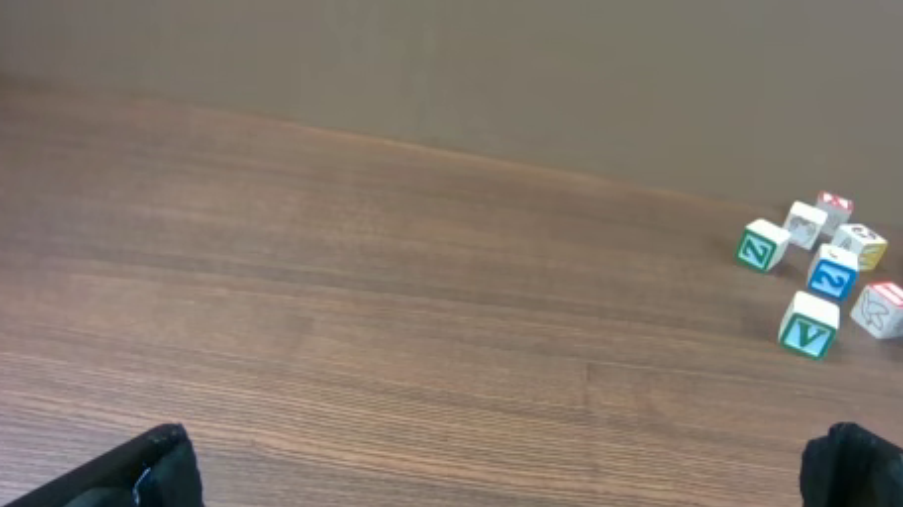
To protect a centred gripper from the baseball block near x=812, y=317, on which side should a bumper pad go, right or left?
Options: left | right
right
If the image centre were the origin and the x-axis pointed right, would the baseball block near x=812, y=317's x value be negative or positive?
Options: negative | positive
positive
